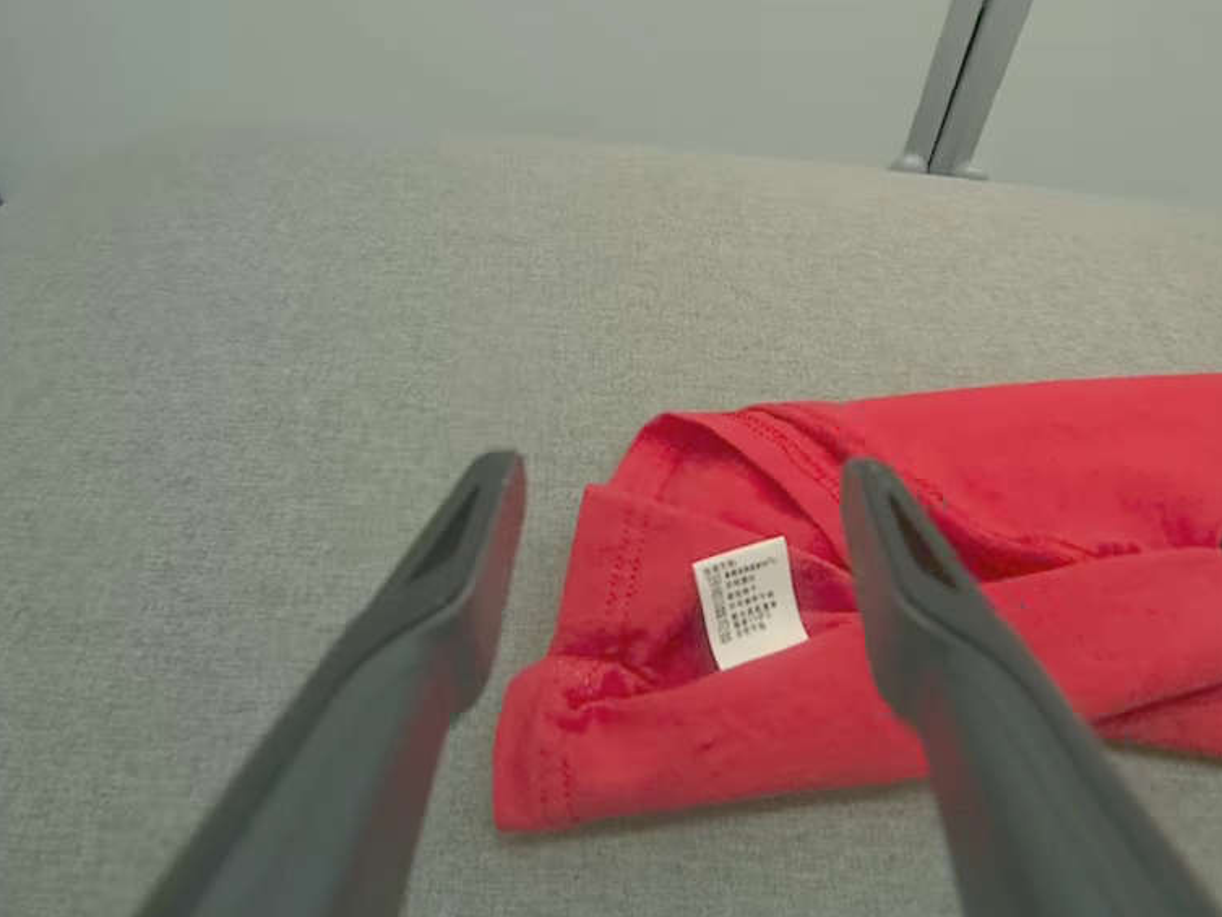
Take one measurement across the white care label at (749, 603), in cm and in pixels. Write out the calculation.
Physical size ≈ 2.5 cm
Edge pixels: (702, 617), (793, 591)
Size in the image = sqrt((793 - 702)^2 + (617 - 591)^2) = 95 px
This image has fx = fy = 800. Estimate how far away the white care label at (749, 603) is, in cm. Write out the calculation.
Depth = focal length * physical size / size in the image = 800 * 2.5 / 95 = 21.1 cm
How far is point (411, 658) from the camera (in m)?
0.076
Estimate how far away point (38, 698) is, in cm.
19.5
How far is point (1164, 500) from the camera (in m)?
0.252
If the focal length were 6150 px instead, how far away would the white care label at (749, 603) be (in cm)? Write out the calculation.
Depth = focal length * physical size / size in the image = 6150 * 2.5 / 95 = 161.8 cm
